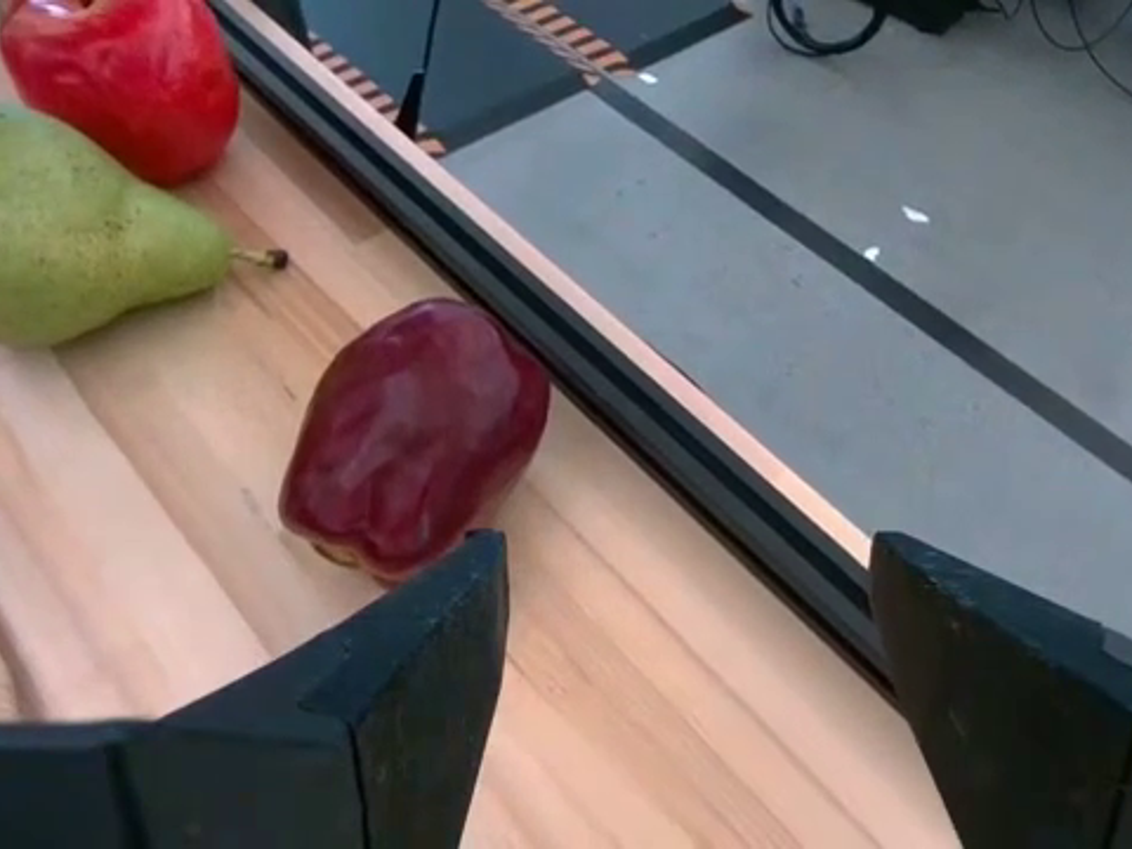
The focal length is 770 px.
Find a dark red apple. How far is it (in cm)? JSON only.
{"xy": [411, 437], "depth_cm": 20.9}
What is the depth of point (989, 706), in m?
0.079
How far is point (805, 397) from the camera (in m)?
1.338
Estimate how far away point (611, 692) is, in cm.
23.1
